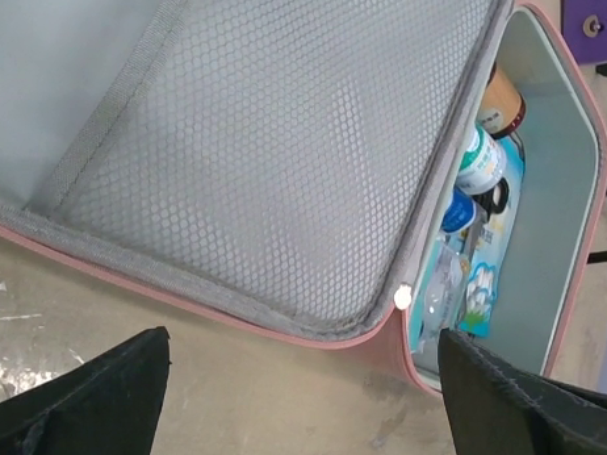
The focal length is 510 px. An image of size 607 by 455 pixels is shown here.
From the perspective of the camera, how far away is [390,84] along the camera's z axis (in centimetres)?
25.5

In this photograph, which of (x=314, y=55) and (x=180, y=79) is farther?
(x=314, y=55)

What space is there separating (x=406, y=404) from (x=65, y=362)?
285mm

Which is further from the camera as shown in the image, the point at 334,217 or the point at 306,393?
the point at 306,393

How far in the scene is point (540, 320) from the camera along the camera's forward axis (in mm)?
426

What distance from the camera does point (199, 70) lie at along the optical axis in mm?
211

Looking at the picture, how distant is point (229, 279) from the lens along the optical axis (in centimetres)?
22.3

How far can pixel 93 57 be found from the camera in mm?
197

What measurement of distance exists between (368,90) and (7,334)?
0.633 feet

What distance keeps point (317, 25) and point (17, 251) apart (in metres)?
0.161

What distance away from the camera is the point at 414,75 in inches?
10.29

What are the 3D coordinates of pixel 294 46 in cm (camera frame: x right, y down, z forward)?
(-0.4, -8.0, 23.1)

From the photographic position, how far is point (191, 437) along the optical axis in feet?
0.921

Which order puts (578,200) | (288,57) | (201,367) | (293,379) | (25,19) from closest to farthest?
(25,19)
(288,57)
(201,367)
(293,379)
(578,200)

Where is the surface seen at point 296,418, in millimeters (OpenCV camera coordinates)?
(-5, 127, 334)

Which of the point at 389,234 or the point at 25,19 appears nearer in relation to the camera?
the point at 25,19

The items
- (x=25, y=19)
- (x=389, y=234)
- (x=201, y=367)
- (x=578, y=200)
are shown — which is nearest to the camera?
(x=25, y=19)

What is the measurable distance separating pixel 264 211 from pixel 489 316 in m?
0.309

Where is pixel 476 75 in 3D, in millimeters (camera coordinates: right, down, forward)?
(94, -83, 278)

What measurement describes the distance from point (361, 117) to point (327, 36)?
0.131ft

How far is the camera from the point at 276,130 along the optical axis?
228mm

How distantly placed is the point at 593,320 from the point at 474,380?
2.456 feet

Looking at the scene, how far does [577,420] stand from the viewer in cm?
7.7
